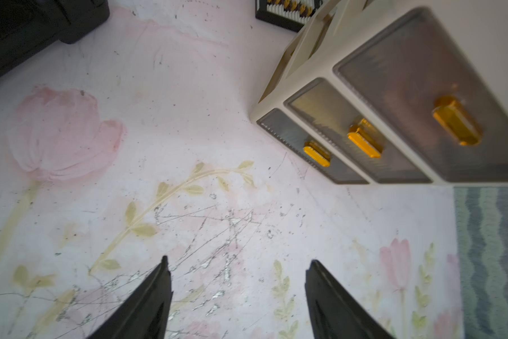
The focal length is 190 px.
Operator: Compute the distance along the gripper's forward axis from the finger tips to the flat black case at (16, 29). Give it in cm.
Robot: Around 16.2 centimeters to go.
Operator: In the image from the wrist camera, what shift lines the gripper up on the flat black case at (16, 29), in cm?
Robot: I'd say 22.1 centimeters left and 11.5 centimeters up.
